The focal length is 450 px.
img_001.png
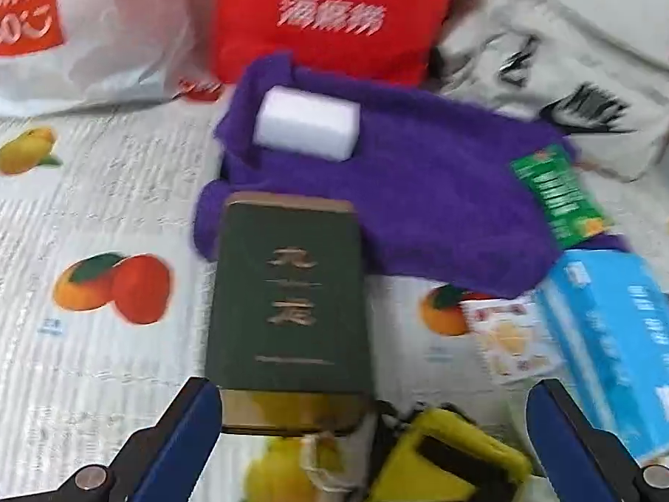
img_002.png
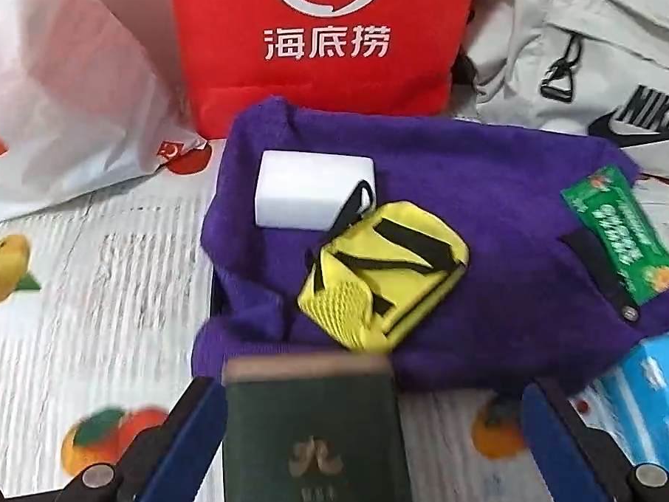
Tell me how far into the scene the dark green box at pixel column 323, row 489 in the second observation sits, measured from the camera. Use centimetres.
16.6 cm
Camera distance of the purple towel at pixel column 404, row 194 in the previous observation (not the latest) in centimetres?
37.5 cm
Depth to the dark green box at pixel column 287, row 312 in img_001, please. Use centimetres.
20.6 cm
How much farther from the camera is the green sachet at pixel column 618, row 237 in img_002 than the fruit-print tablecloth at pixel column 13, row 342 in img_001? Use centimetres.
12.4 cm
